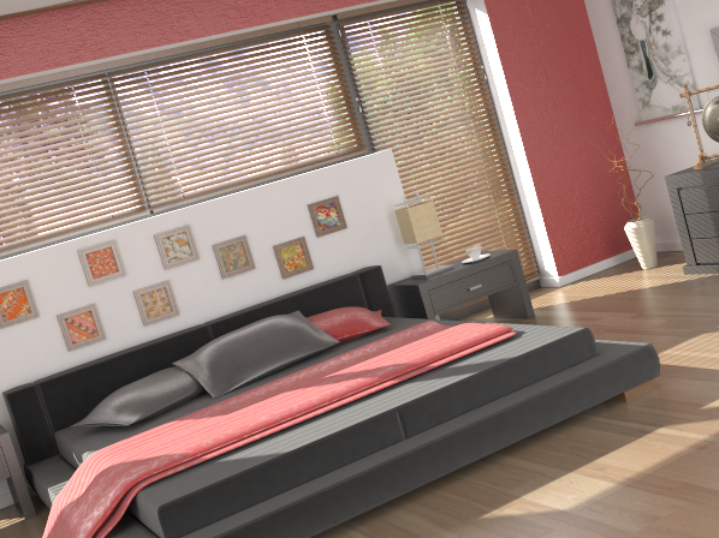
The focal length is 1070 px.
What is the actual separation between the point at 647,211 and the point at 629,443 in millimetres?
3880

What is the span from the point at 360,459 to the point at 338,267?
257 centimetres

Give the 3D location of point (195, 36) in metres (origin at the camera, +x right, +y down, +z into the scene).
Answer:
(-0.93, -1.32, 6.10)

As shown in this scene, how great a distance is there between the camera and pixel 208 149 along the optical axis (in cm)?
637

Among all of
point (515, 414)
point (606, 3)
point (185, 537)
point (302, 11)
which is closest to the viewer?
point (185, 537)

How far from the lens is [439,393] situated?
400cm

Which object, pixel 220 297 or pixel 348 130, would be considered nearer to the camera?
pixel 220 297

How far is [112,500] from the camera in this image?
385 cm

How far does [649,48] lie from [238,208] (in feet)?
9.40

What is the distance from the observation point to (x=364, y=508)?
3.69 meters

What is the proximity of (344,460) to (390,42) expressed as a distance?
3668mm

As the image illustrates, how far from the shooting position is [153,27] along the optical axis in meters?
6.00

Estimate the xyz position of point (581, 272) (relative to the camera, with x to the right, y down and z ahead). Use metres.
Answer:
(1.50, 0.02, 7.16)

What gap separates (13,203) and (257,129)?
57.1 inches

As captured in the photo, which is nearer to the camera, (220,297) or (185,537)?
(185,537)

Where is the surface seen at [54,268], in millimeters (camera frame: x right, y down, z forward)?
(-1582, -5, 5671)

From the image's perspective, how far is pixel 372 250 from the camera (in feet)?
21.1

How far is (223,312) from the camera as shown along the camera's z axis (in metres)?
6.04

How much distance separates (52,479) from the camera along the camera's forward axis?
4979 mm

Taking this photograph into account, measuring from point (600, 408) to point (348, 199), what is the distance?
101 inches

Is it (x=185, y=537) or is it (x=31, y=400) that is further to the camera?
(x=31, y=400)

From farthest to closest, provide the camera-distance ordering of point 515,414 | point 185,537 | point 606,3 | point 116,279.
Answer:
1. point 606,3
2. point 116,279
3. point 515,414
4. point 185,537

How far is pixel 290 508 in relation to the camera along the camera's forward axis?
3582mm
